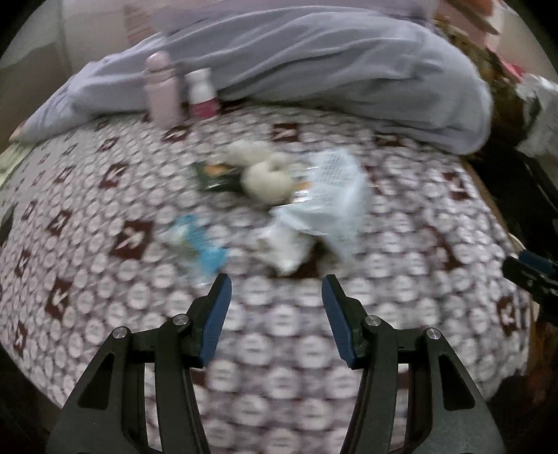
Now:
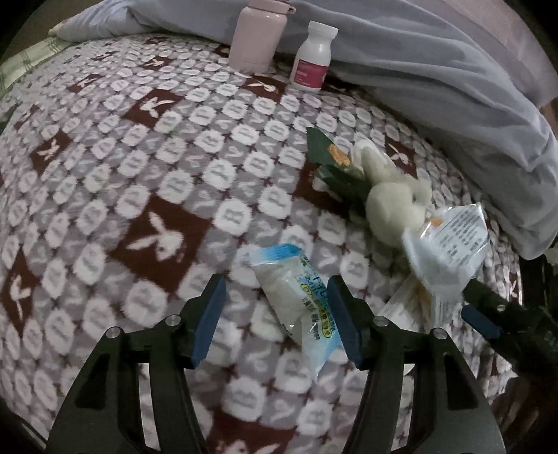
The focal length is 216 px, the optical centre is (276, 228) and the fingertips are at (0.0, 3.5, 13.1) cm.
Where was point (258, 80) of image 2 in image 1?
[173, 131]
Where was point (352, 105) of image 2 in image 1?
[240, 116]
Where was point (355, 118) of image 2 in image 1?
[243, 124]
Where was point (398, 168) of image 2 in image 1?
[276, 145]
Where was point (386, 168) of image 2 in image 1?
[252, 154]
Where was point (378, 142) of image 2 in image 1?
[265, 132]
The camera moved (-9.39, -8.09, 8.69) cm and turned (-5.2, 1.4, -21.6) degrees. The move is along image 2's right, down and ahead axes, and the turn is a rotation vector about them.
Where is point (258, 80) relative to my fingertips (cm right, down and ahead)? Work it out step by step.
Match in image 1: (173, 131)
Lens distortion: too large to triangulate
Depth ≈ 23.4 cm
Right of the camera ≈ -2.4 cm
Down from the camera ≈ -19.3 cm
Offset = (right, down, depth) - fingertips = (-2.4, -19.3, 23.4) - (0.0, 3.5, 13.1) = (-2.4, -22.8, 10.3) cm
Between the fingers? no
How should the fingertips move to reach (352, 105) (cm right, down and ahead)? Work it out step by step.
Match in image 1: (240, 116)
Lens distortion: too large to triangulate
Depth ≈ 25.8 cm
Right of the camera ≈ 10.8 cm
Down from the camera ≈ -17.6 cm
Offset = (right, down, depth) - fingertips = (10.8, -17.6, 25.8) - (0.0, 3.5, 13.1) = (10.8, -21.1, 12.7) cm
Between the fingers? no
